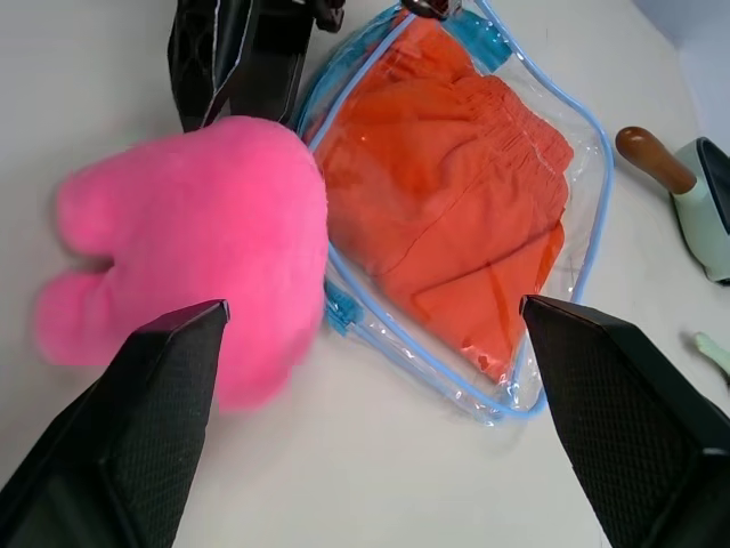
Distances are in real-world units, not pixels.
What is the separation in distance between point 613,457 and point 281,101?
178 millimetres

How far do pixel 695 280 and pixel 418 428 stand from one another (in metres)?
0.428

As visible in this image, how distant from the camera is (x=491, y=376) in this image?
252 mm

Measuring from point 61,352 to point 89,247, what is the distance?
3.5 cm

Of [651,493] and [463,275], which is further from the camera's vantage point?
[463,275]

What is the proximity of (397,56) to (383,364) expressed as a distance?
181mm

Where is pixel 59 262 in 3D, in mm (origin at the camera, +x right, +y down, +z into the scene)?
(-106, -5, 159)

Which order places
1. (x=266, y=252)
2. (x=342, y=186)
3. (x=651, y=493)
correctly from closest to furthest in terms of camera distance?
(x=651, y=493)
(x=266, y=252)
(x=342, y=186)

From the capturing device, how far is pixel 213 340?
9.4 cm

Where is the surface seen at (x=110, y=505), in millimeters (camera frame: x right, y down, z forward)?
(-32, 29, 57)

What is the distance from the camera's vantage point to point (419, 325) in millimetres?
240

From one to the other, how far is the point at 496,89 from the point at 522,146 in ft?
0.139

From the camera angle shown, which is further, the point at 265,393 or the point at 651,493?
the point at 265,393

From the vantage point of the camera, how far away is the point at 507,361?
25.9cm

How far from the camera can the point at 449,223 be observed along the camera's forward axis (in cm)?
25.3

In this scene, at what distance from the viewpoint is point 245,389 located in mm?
135

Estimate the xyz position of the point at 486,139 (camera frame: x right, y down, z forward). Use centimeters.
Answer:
(8.1, -8.5, 28.3)

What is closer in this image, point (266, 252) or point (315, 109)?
point (266, 252)

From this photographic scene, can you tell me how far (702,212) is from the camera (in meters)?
0.492

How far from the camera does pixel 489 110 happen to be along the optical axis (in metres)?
0.291

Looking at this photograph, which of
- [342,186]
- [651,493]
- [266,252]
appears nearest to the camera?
[651,493]

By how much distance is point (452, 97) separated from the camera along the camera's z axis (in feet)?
0.904
